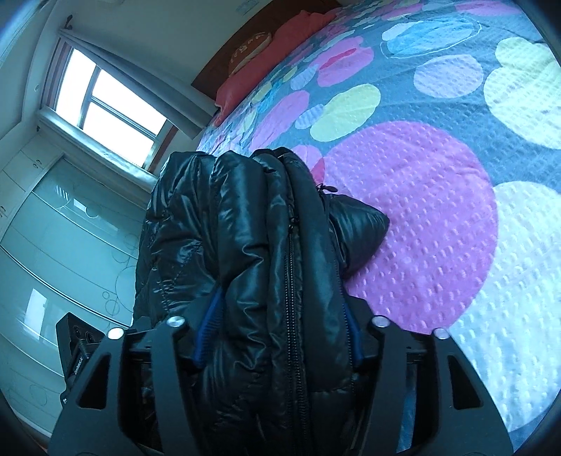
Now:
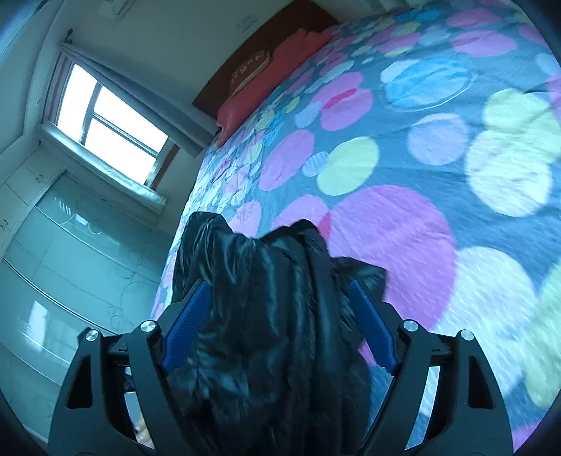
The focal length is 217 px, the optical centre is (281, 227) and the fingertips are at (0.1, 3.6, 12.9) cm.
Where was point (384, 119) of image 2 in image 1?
[387, 66]
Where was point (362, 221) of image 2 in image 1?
[363, 163]
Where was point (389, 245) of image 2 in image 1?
[401, 186]
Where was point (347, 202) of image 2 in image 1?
[345, 145]
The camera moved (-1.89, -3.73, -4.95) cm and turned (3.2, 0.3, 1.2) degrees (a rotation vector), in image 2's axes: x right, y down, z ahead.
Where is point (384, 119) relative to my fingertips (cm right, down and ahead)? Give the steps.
Same point in image 1: (387, 66)
Lens distortion: too large to triangulate
Estimated depth ≈ 24.5 cm
Right of the camera ≈ 14.2 cm
Down from the camera ≈ -14.7 cm
Offset = (right, down, depth) - fingertips = (14.2, -14.7, 24.5) - (0.1, 3.6, 12.9) = (14.1, -18.3, 11.6) cm
Between the fingers? no
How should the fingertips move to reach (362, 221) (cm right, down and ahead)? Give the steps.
Same point in image 1: (363, 163)
Lens distortion: too large to triangulate
Estimated depth ≈ 21.0 cm
Right of the camera ≈ 8.2 cm
Down from the camera ≈ -0.6 cm
Offset = (right, down, depth) - fingertips = (8.2, -0.6, 21.0) - (0.1, 3.6, 12.9) = (8.1, -4.2, 8.1) cm
Between the fingers? no
